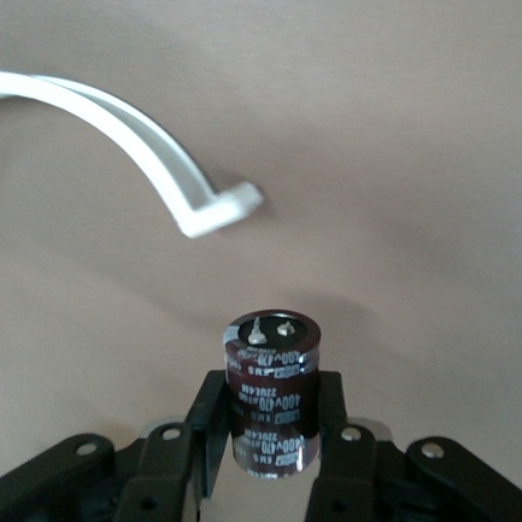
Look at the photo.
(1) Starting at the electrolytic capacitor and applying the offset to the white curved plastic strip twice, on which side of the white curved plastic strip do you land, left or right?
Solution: left
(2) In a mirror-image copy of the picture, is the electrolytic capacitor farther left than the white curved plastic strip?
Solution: yes
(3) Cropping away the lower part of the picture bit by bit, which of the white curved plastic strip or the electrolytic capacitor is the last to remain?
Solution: the white curved plastic strip
